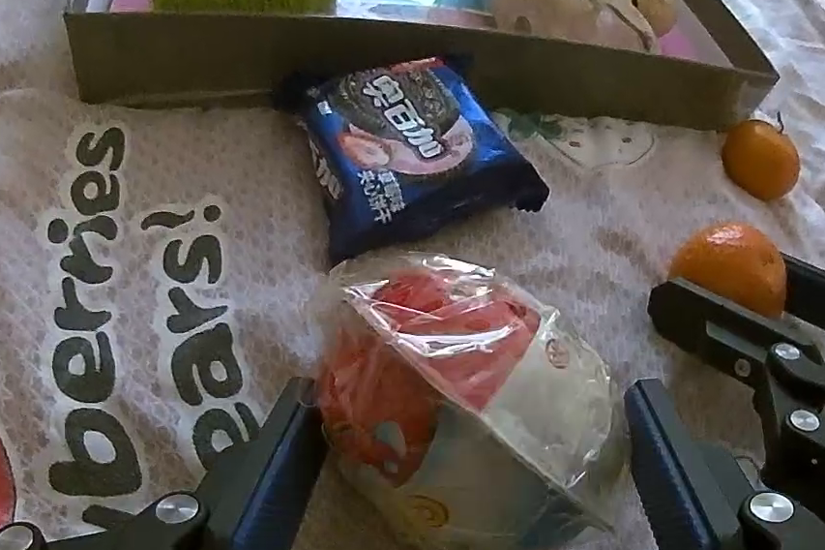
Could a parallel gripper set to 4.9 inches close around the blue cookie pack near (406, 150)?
Yes
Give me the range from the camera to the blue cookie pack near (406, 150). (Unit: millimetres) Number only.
169
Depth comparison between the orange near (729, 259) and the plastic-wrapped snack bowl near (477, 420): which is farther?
orange
